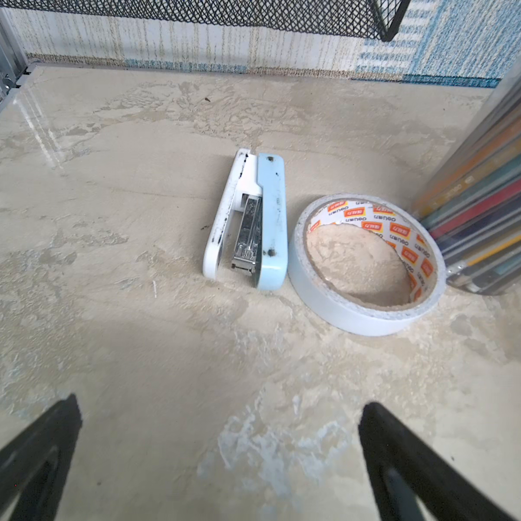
The range from the camera to the tape roll near [364, 266] is 20 centimeters.
The range from the camera to the stapler near [247, 221] is 19 centimeters.
Lining the jaws up with the stapler near [247, 221] requires a translation of 2 centimeters to the right and 2 centimeters up.
The side offset from the fingertips to the tape roll near [364, 266] works out to 10 centimeters to the right.
